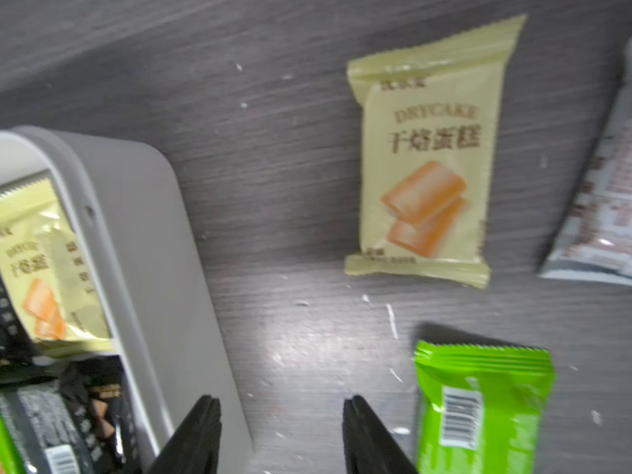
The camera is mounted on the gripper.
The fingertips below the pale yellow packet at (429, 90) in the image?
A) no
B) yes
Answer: B)
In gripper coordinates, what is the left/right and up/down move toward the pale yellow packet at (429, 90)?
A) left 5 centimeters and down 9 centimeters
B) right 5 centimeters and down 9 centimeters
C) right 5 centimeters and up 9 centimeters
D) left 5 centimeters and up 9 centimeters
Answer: C)
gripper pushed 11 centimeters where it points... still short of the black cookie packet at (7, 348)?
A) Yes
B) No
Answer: B)
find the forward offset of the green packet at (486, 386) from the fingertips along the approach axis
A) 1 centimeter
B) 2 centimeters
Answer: B)
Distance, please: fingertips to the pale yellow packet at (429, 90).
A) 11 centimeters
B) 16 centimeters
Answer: A)
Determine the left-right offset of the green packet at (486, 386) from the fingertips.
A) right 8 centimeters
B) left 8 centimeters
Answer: A)
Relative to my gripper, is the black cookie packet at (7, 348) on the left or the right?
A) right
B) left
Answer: B)
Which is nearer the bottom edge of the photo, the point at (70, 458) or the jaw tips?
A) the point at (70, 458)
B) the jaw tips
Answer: A)
